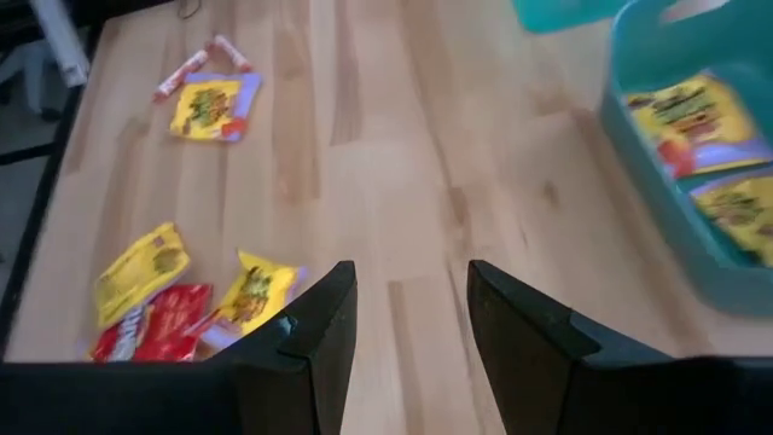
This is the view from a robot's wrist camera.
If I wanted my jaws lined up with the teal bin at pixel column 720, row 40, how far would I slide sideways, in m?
It's 0.22m to the right.
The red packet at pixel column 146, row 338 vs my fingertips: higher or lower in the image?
The red packet at pixel column 146, row 338 is lower in the image.
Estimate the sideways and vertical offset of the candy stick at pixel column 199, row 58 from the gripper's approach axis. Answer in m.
Shift 0.21m to the left and 0.07m up.
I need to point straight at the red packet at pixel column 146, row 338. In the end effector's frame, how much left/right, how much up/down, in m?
You'd move 0.17m to the left and 0.12m down.
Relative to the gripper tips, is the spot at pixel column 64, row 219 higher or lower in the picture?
In the picture, the spot at pixel column 64, row 219 appears higher than the gripper tips.
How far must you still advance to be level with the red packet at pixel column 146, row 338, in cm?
About 12cm.
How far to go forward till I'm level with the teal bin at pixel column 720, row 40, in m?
About 0.20m.
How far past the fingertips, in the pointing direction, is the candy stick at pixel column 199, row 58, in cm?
Estimated 35cm.
